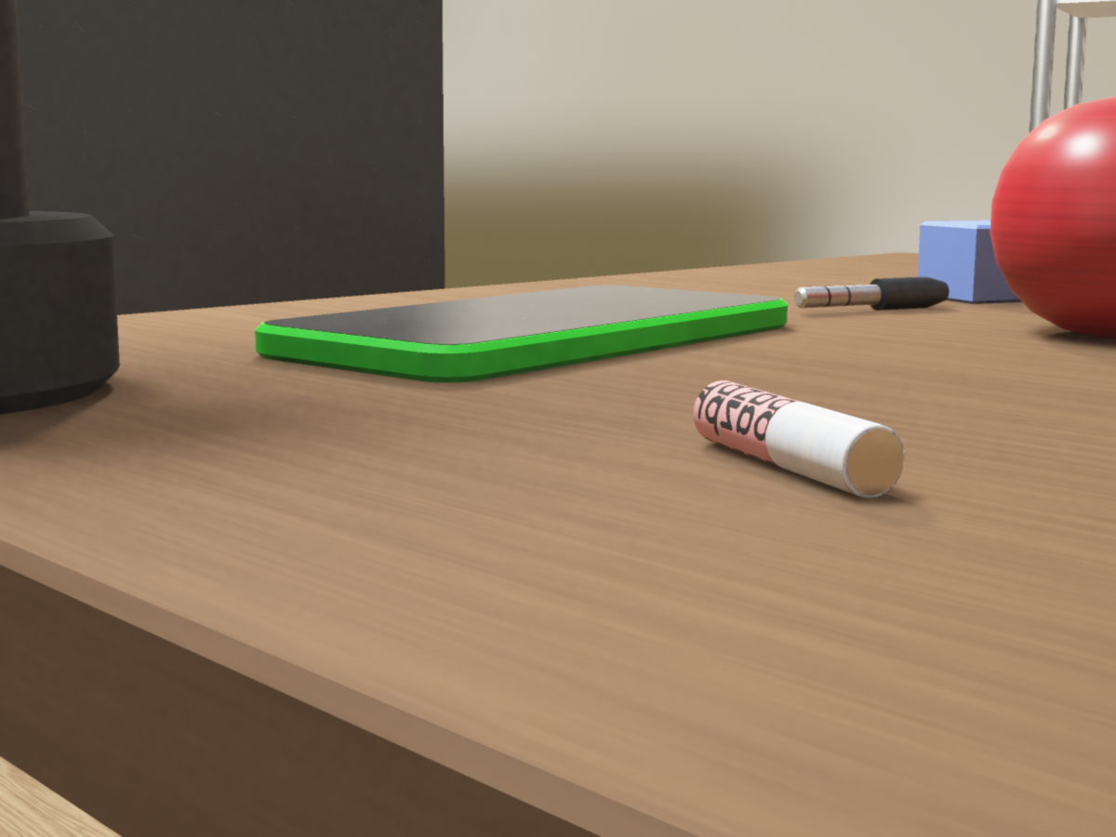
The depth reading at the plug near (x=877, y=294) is 44.7 centimetres.
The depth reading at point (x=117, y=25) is 412.5 centimetres.
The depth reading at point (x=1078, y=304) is 36.7 centimetres.
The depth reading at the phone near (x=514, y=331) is 32.4 centimetres.
